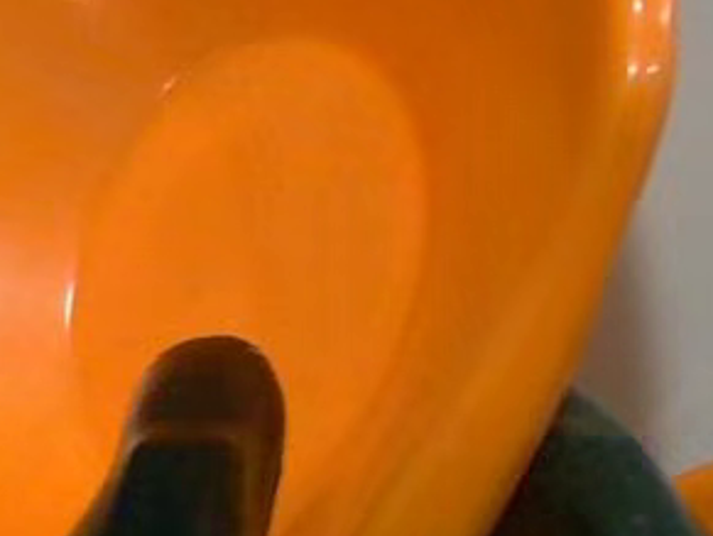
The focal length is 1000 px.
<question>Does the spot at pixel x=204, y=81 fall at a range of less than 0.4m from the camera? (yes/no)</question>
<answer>yes</answer>
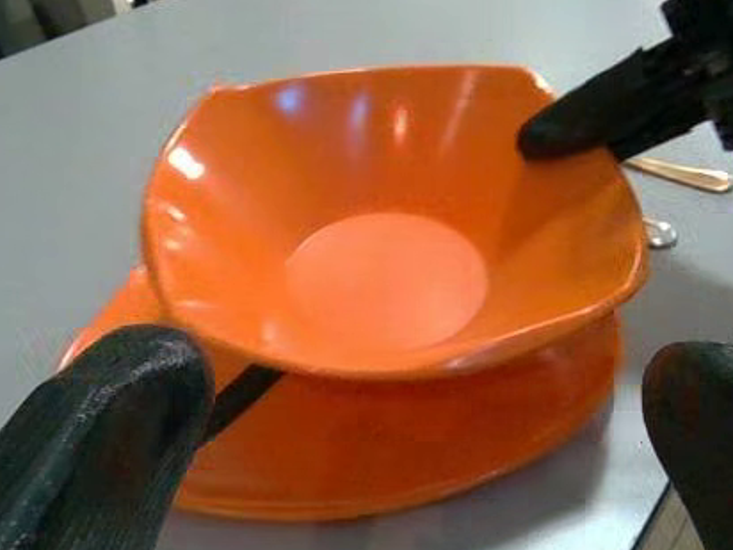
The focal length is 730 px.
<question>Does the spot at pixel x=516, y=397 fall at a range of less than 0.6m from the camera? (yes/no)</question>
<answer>yes</answer>
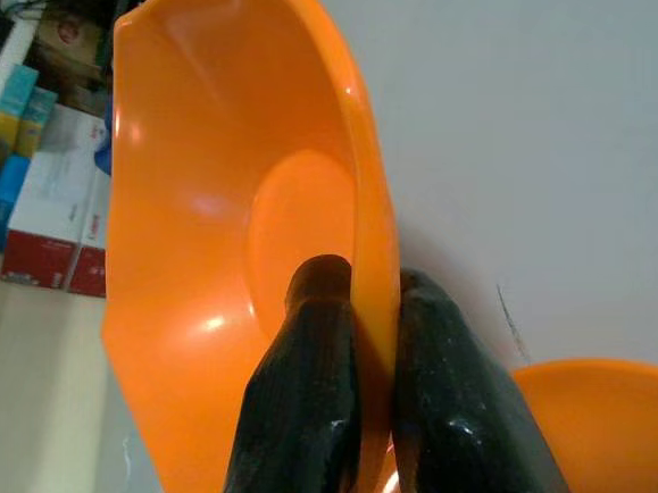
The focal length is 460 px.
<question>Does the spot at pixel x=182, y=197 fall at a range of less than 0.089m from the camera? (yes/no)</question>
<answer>no</answer>
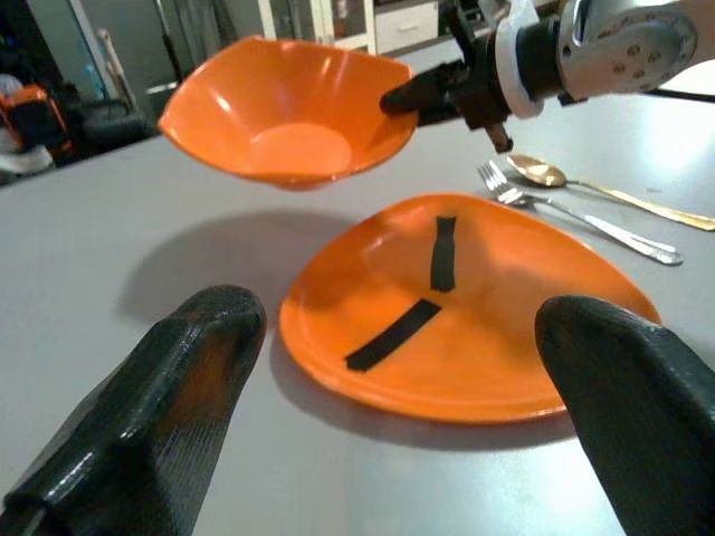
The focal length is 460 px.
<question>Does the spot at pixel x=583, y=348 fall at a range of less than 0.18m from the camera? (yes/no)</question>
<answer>yes</answer>
